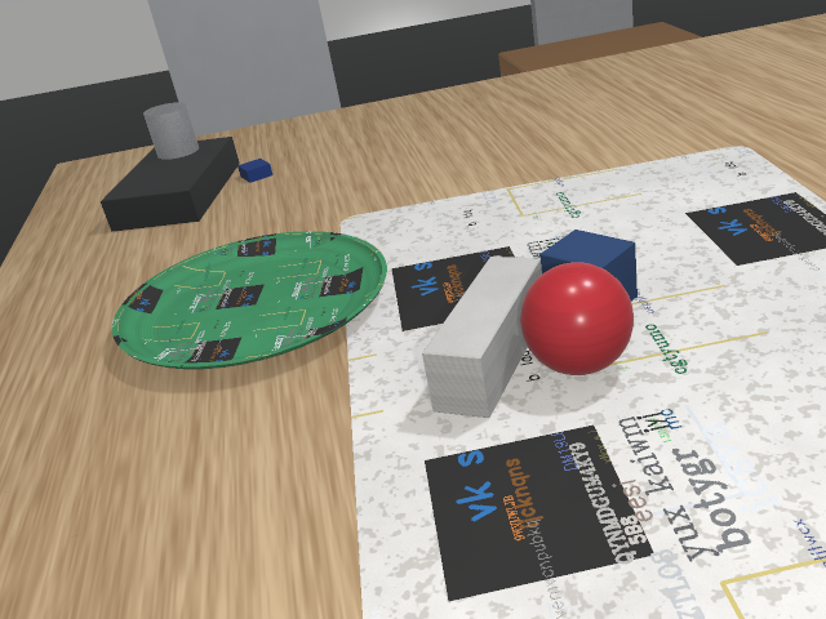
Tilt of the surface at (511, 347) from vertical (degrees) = 0
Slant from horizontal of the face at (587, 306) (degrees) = 49
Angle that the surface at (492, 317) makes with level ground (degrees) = 0
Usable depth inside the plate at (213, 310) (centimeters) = 1
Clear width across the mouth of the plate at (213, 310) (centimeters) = 16
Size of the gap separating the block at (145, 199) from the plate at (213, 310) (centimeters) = 10
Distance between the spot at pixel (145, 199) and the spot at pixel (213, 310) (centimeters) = 19
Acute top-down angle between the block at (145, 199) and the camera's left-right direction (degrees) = 86
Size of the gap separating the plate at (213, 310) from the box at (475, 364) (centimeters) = 7
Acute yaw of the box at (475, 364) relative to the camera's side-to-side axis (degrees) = 66
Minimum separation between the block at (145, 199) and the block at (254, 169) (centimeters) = 1
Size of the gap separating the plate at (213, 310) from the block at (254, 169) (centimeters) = 16
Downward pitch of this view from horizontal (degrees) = 29
